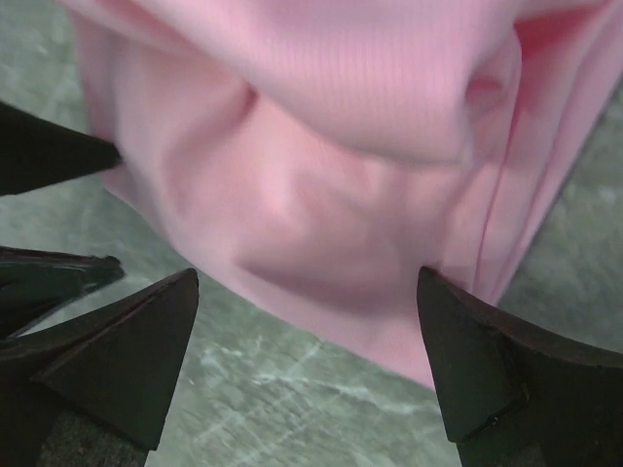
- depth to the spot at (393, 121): 7.6 cm
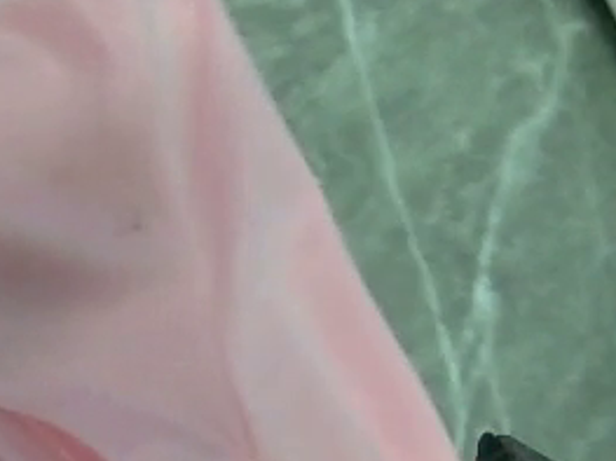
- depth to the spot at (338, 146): 35.7 cm
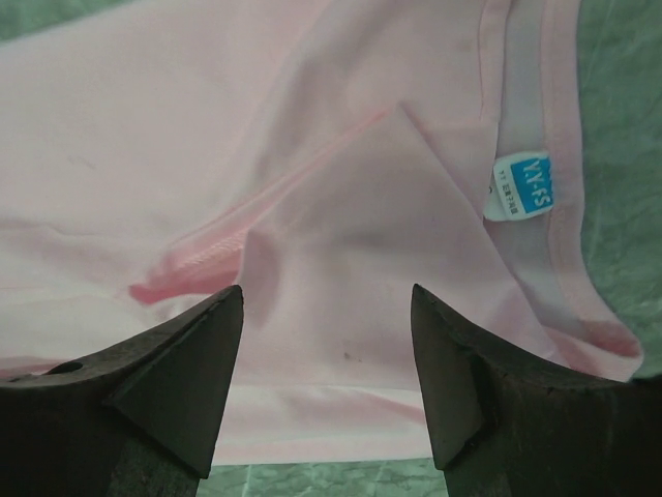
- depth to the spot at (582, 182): 16.2 cm
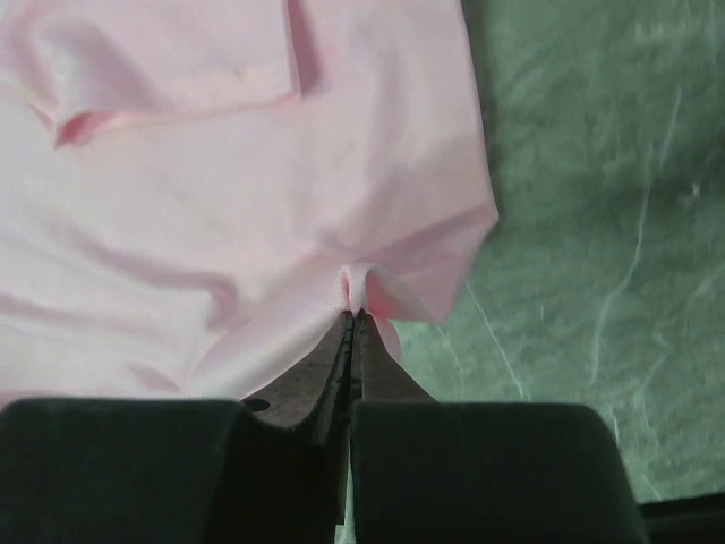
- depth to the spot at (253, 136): 21.4 cm
